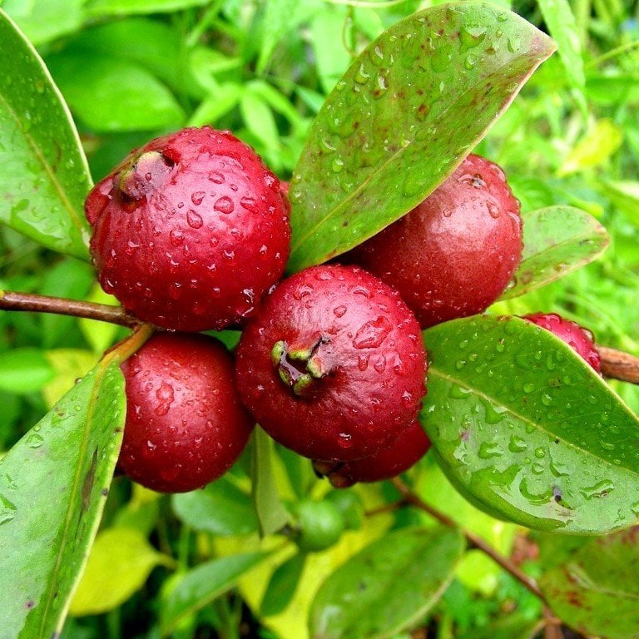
Distance of the small green unripe fruit at (318, 525) from the lens?
A. 8 inches
B. 13 inches
C. 20 inches
=> A
Report the depth value at the green leaf at (115, 93).
A. 5 inches
B. 19 inches
C. 9 inches
=> C
Edge to edge, how wide is the red guava fruit at (190, 230)?
A. 2 inches
B. 1 inch
=> B
